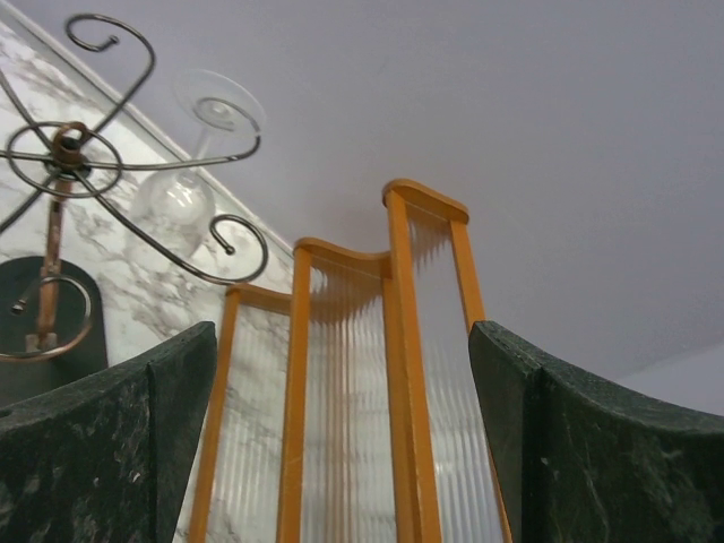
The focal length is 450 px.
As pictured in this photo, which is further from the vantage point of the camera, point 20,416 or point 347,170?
point 347,170

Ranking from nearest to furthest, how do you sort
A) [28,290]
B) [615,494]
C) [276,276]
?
[615,494], [28,290], [276,276]

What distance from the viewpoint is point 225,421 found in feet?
1.779

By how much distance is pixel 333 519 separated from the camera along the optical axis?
0.532 m

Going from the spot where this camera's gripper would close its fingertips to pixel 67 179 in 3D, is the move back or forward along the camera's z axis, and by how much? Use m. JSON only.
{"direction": "forward", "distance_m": 0.106}

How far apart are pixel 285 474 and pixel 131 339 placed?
271 mm

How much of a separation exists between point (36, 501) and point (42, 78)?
0.789 metres

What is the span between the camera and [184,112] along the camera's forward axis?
0.680 meters

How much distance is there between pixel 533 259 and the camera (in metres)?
0.591

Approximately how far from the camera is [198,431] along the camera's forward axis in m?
0.129

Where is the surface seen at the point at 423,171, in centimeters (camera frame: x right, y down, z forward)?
(7.8, -13.3, 58.1)

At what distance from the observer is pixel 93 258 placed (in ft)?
1.821

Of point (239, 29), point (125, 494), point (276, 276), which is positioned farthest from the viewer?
point (276, 276)

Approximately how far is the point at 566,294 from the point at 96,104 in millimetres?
746

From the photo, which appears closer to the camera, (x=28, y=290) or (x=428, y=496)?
(x=428, y=496)

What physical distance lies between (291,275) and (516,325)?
356 mm

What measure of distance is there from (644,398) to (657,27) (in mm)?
460

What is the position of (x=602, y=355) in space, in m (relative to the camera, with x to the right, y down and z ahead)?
(0.342, 0.118, 0.635)

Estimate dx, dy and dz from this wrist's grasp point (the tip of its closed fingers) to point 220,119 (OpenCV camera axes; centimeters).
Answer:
(-9.6, -12.9, 16.8)

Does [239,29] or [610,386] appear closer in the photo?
[610,386]

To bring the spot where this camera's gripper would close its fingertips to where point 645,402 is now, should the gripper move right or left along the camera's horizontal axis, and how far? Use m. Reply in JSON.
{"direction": "right", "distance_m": 0.058}

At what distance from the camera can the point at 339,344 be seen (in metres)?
0.632

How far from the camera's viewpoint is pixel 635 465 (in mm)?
62

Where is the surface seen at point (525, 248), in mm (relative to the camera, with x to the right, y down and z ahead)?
(213, -33, 587)

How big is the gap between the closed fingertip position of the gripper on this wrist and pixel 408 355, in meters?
0.217

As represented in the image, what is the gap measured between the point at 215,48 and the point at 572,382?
2.131ft

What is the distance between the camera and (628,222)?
0.515m
